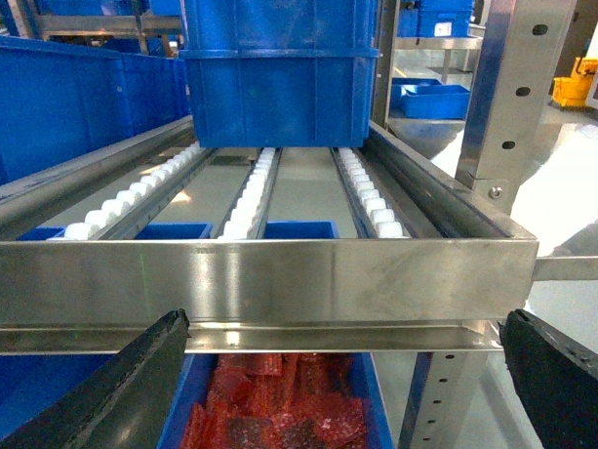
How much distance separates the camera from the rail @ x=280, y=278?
about 0.281 m

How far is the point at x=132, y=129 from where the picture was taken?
about 0.769 m

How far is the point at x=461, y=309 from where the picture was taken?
about 0.287 m

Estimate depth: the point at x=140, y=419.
about 0.077 m

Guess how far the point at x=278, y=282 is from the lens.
about 0.282 m

